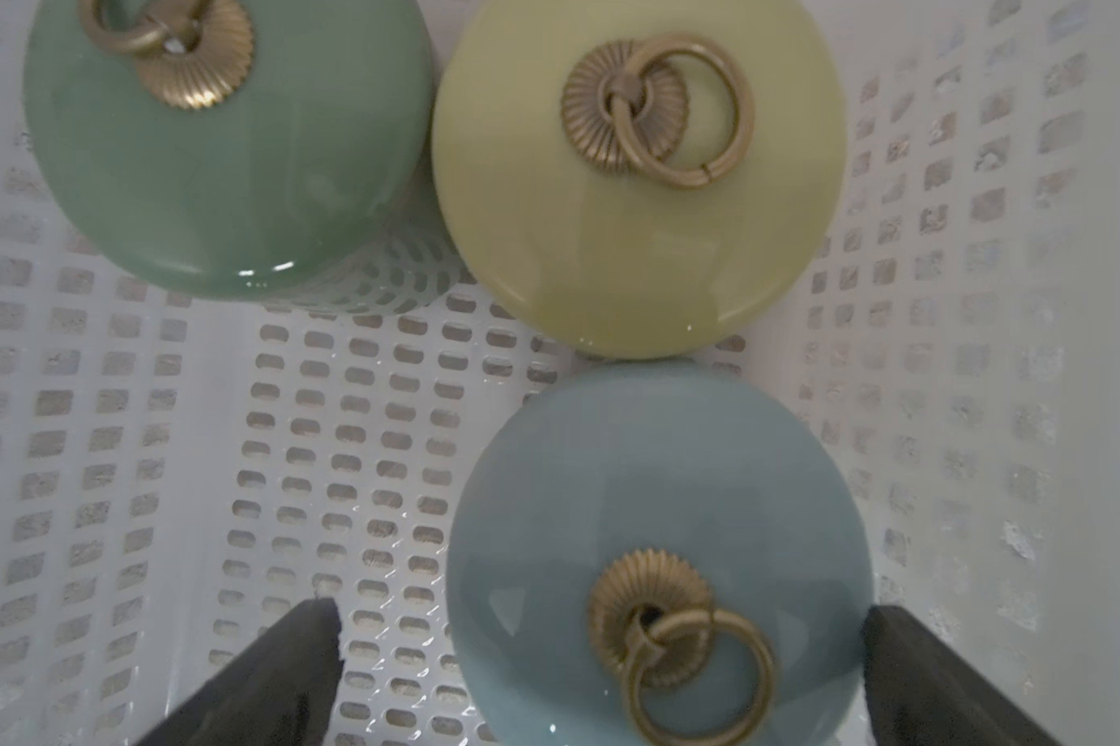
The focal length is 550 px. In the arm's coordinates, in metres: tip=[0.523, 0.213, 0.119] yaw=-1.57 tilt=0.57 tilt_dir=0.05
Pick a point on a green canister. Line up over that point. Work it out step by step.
Green canister: pixel (228, 82)
Spot straight below the gripper: (601, 623)
Offset right in the image ≈ -0.068 m
Offset up in the image ≈ 0.090 m
Image right, in the arm's axes = (cos(yaw), sin(yaw)) = (cos(-1.57), sin(-1.57)) = (0.001, -1.000)
Image up, in the arm's axes = (-sin(yaw), cos(yaw)) = (1.000, 0.001)
Move = offset right × image right + offset up × image up = -0.068 × (0.001, -1.000) + 0.090 × (1.000, 0.001) = (0.090, 0.068) m
Goal = tip + move = (0.523, 0.213) + (0.090, 0.068) = (0.613, 0.281) m
Length of the move = √(0.090² + 0.068²) = 0.113 m
Lined up before moving (within 0.02 m)? 0.113 ≥ 0.02, so no
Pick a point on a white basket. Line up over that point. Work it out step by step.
White basket: pixel (131, 463)
Spot straight below the gripper: (601, 623)
Offset right in the image ≈ -0.152 m
Offset up in the image ≈ 0.014 m
Image right, in the arm's axes = (cos(yaw), sin(yaw)) = (cos(-1.57), sin(-1.57)) = (0.001, -1.000)
Image up, in the arm's axes = (-sin(yaw), cos(yaw)) = (1.000, 0.001)
Move = offset right × image right + offset up × image up = -0.152 × (0.001, -1.000) + 0.014 × (1.000, 0.001) = (0.014, 0.152) m
Goal = tip + move = (0.523, 0.213) + (0.014, 0.152) = (0.537, 0.365) m
Length of the move = √(0.014² + 0.152²) = 0.153 m
Lined up before moving (within 0.02 m)? 0.153 ≥ 0.02, so no
